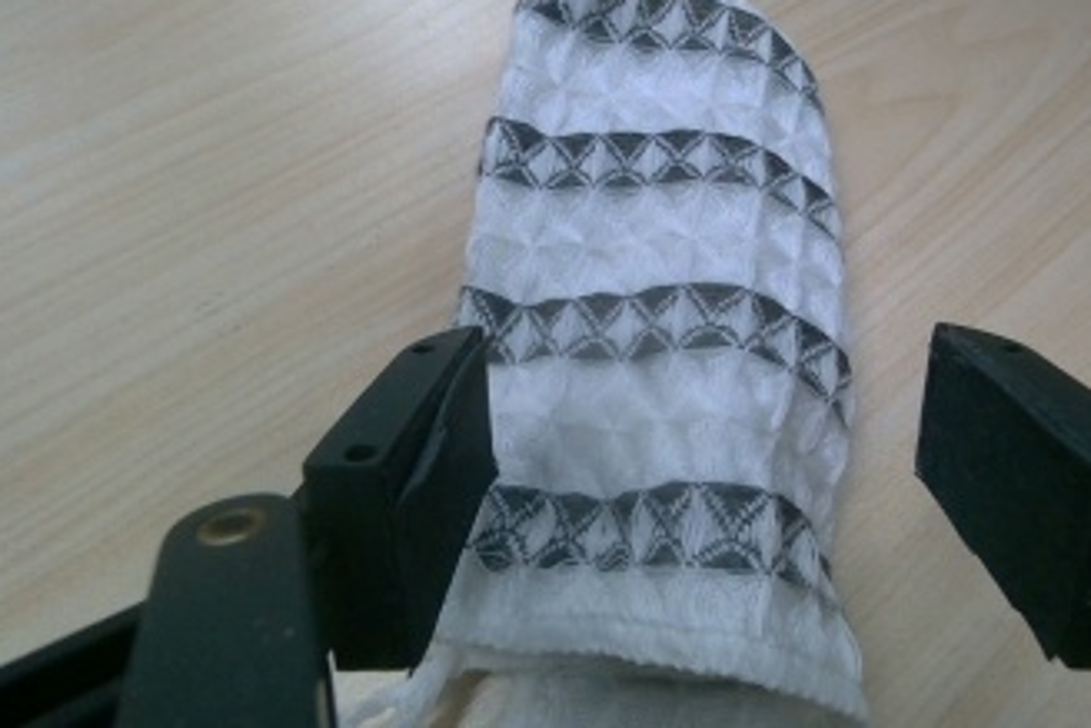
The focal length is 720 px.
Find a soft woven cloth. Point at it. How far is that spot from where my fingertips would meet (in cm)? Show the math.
Where the fingertips would meet: at (697, 377), depth ~ 11.4 cm
Soft woven cloth: at (643, 603), depth ~ 10.4 cm
Forward = object depth - fingertip depth = 10.4 - 11.4 = -1.0 cm
Right of the fingertips ~ -0.8 cm
Down from the fingertips ~ 3.2 cm
Total distance = sqrt(forward**2 + right**2 + down**2) = sqrt((-1.0)**2 + (-0.8)**2 + 3.2**2) = 3.4 cm
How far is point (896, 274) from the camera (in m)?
0.163
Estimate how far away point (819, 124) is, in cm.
16.2
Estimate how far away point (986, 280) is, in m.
0.162
